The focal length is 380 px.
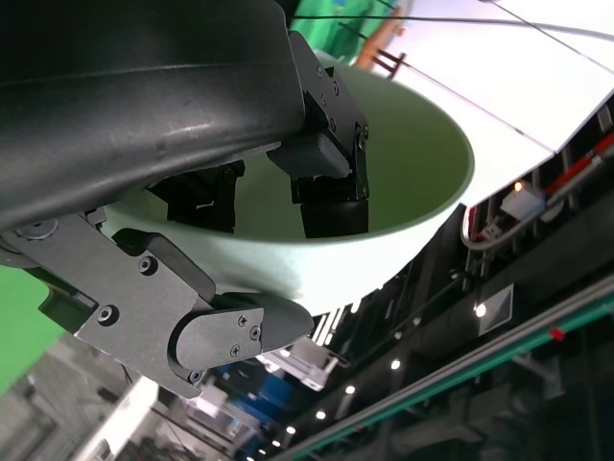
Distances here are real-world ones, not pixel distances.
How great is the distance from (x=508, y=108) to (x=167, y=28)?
1932 millimetres

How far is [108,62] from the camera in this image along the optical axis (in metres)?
0.064

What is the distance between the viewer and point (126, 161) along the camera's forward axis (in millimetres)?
68

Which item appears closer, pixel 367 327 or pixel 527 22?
pixel 527 22

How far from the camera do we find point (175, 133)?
7.2 cm

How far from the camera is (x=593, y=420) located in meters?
2.519

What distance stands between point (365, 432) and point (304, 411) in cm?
147.8

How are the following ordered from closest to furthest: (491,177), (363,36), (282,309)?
(282,309)
(363,36)
(491,177)

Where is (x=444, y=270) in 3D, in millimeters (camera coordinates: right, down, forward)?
(1775, 529, 5091)

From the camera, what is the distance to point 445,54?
1640 millimetres

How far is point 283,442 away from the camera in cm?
613.4

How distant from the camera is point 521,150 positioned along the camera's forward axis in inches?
71.48

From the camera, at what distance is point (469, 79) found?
167.3 cm

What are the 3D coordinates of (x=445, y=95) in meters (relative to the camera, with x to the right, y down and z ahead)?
(0.623, -0.639, 1.767)

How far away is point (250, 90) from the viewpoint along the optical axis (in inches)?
3.30

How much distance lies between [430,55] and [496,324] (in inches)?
113.24

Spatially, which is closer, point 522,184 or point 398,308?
point 522,184

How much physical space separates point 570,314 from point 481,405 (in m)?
1.294

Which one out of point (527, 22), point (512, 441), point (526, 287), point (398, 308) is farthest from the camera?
point (398, 308)

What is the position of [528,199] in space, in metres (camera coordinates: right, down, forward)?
(2.343, -0.348, 4.078)

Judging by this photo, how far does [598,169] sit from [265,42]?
14.263 ft

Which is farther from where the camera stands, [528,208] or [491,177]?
[528,208]

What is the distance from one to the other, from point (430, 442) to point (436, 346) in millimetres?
1064
